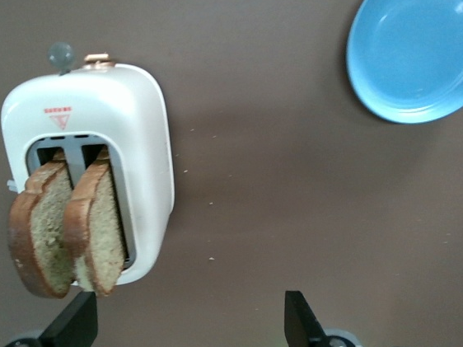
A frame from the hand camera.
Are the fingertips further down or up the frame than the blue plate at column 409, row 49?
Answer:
down
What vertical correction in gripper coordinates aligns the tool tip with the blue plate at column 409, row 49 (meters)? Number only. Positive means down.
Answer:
-0.204
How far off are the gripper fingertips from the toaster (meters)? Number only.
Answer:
0.186
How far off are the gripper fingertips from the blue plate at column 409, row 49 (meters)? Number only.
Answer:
0.424
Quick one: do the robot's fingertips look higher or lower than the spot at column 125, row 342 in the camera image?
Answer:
higher
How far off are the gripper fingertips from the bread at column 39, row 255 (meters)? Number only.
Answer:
0.155
